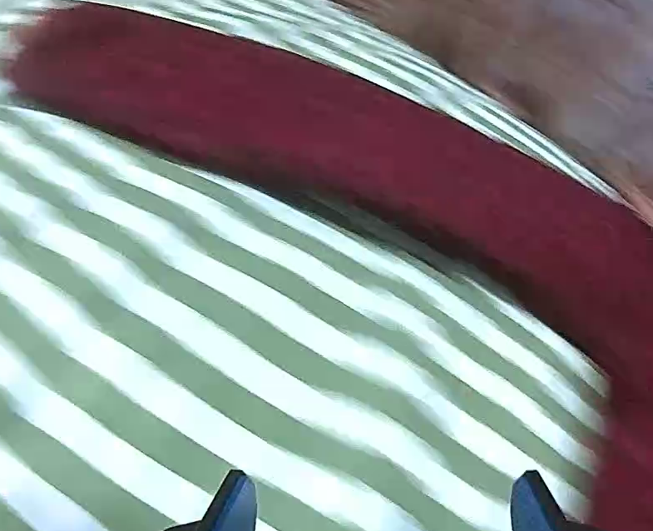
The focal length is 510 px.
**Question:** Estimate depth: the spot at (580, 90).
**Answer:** Seen from the camera, the spot at (580, 90) lies at a depth of 418 mm.

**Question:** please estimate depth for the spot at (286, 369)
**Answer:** Looking through the camera, the spot at (286, 369) is about 191 mm away.

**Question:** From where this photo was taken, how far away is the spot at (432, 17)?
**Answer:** The spot at (432, 17) lies at roughly 448 mm from the camera.

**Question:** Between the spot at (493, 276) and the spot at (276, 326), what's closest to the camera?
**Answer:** Of the spot at (493, 276) and the spot at (276, 326), the camera is closer to the spot at (276, 326).

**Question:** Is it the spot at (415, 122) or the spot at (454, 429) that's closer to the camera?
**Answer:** Looking at the spot at (415, 122) and the spot at (454, 429), what sits nearer the lens is the spot at (454, 429).

